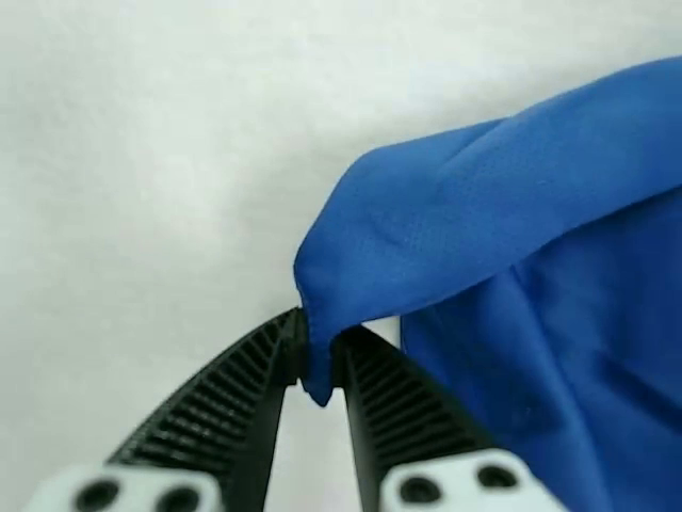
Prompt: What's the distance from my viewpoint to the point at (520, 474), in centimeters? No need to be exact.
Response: 8 centimeters.

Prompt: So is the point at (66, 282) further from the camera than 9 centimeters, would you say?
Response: Yes.

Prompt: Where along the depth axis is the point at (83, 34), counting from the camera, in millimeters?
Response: 156 millimeters.

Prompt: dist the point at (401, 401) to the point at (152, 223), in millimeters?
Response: 107 millimeters.

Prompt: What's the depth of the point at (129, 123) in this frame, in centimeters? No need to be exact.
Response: 16 centimeters.

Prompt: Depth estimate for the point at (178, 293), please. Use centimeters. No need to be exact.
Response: 16 centimeters.

